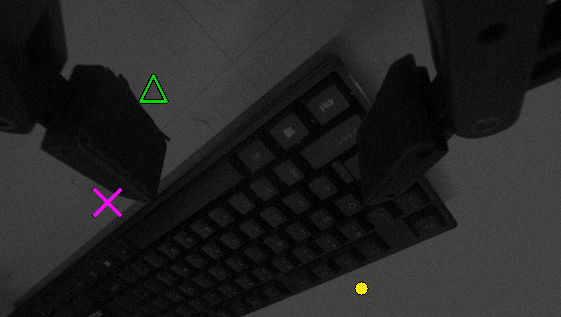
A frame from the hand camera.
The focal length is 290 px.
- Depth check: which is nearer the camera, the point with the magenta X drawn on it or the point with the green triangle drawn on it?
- The point with the green triangle drawn on it.
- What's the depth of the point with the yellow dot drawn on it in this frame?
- Close to 9.4 in.
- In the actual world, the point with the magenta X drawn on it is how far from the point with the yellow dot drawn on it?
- My estimate is 8.4 in.
